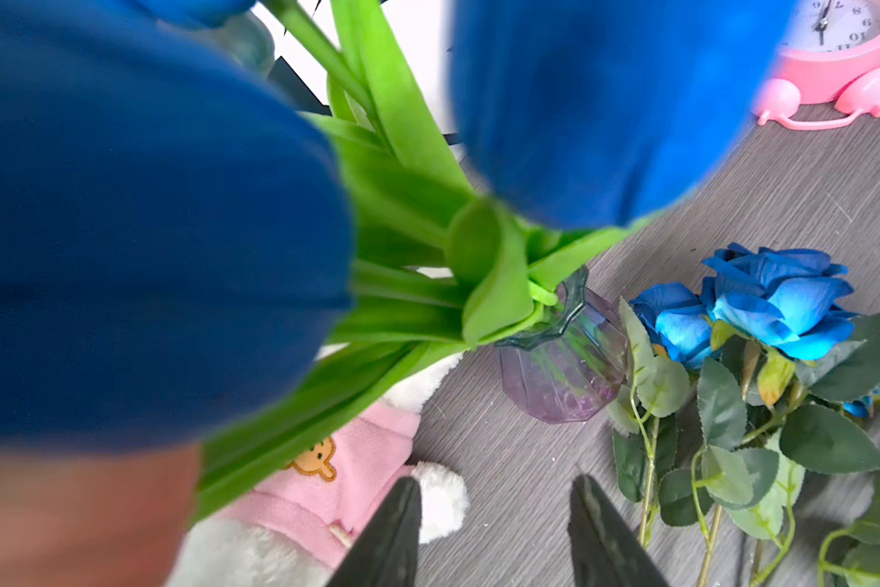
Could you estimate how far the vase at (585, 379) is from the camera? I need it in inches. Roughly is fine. Approx. 9 inches.
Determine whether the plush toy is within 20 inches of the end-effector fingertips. Yes.
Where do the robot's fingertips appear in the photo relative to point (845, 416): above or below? Below.
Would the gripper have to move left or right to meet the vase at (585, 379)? Right.
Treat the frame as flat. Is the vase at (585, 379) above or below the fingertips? Above.
